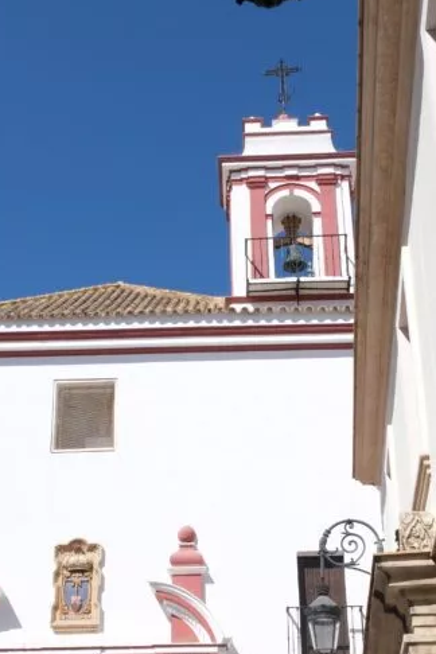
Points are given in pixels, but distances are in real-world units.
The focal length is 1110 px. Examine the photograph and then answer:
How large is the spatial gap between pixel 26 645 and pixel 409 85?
33.3 feet

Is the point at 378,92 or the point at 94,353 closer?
the point at 378,92

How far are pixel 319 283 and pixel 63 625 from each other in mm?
7071

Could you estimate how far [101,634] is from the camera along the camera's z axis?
48.6 ft

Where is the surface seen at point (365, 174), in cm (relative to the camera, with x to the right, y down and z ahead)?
(110, -113, 842)

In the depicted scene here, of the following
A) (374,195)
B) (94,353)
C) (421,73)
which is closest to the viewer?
(421,73)

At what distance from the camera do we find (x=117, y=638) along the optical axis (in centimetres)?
1478

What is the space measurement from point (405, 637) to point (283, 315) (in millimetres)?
10314

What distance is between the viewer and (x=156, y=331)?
17179mm

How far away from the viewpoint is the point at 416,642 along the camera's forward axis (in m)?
6.95

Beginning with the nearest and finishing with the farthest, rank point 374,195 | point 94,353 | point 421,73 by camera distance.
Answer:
1. point 421,73
2. point 374,195
3. point 94,353

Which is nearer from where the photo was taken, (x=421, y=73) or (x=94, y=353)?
(x=421, y=73)

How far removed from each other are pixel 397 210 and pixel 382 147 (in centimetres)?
65

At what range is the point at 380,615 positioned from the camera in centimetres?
814

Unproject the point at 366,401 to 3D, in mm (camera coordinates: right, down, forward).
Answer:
(1618, 818, 12047)

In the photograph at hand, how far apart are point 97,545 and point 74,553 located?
1.11 feet

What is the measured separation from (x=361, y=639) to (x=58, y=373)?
6.10 meters

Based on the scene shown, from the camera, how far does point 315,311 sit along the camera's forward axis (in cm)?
1720

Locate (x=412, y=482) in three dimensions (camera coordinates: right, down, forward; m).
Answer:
(1.62, 1.30, 9.19)

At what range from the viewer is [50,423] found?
16.5 meters

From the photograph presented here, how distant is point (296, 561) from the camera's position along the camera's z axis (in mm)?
15317

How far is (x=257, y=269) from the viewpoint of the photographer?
1879cm
